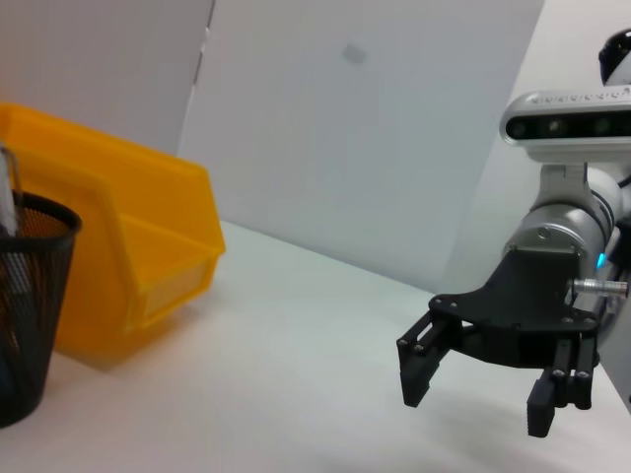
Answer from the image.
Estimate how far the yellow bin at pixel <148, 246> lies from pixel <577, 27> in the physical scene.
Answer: Roughly 1719 millimeters
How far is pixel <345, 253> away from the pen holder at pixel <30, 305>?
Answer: Roughly 557 millimeters
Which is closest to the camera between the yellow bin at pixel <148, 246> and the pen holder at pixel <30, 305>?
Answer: The pen holder
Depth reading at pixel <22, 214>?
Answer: Roughly 339 millimeters
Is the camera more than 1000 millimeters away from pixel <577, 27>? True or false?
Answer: True
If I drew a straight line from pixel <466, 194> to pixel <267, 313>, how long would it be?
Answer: Roughly 350 millimeters
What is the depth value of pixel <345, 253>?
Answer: Roughly 817 millimeters
